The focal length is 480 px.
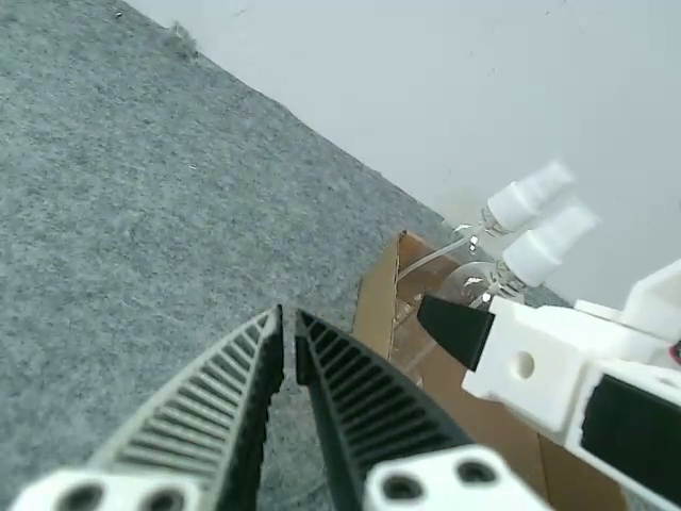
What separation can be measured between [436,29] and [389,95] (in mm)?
63

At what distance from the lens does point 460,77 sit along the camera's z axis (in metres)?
0.402

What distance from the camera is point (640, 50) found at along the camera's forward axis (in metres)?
0.370

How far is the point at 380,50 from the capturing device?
39.9cm

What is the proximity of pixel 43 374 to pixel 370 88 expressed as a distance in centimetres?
32.9

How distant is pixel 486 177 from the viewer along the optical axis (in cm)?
45.2

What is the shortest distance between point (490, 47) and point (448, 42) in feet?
0.108

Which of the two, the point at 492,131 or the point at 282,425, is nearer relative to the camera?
the point at 282,425

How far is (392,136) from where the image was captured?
43.8 cm

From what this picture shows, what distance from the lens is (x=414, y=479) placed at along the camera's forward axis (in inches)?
2.96

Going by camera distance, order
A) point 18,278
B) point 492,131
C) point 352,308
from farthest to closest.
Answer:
point 492,131, point 352,308, point 18,278

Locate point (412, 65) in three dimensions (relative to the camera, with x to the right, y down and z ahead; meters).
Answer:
(0.065, -0.155, 0.402)

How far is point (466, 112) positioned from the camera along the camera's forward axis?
420mm

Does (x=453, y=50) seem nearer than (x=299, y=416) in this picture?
No

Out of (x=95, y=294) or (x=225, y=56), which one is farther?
(x=225, y=56)

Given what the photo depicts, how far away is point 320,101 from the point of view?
1.404 ft

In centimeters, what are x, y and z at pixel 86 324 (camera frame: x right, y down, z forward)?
(-10.7, 3.1, 21.0)

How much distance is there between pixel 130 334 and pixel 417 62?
31.0 cm

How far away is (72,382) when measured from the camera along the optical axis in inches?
7.61

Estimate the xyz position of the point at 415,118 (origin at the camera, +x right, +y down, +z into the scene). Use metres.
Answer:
(0.072, -0.118, 0.427)

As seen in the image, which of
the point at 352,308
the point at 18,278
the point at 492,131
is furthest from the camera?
the point at 492,131

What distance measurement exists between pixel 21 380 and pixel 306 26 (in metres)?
0.327

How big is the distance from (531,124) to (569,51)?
62 mm
